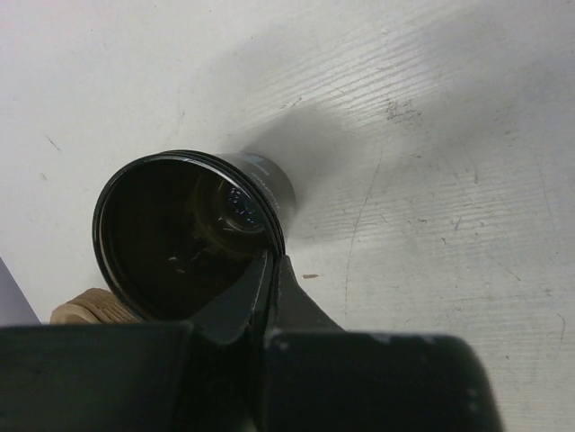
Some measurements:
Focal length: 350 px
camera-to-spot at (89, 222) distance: 0.337 meters
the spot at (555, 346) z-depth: 0.212 meters
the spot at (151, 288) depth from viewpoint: 0.185 meters
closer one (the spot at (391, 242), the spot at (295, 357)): The spot at (295, 357)
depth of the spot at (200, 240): 0.214 meters
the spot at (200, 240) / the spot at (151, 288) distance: 0.042 meters
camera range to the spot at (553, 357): 0.215 meters
